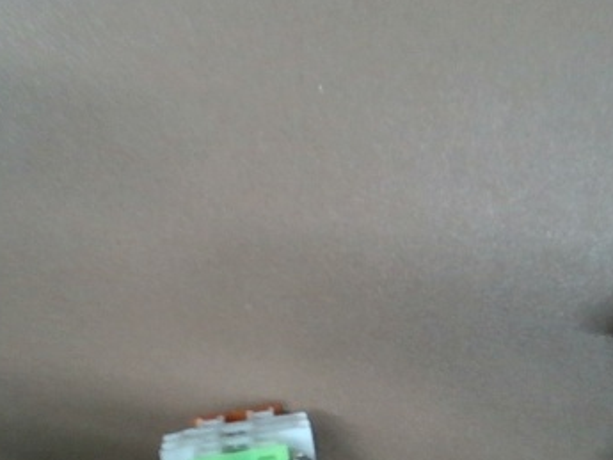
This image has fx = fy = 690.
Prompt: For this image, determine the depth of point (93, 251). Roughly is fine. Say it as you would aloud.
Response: Seven inches

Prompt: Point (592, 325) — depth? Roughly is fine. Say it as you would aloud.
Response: Seven inches

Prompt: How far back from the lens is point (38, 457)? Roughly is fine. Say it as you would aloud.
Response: Seven inches

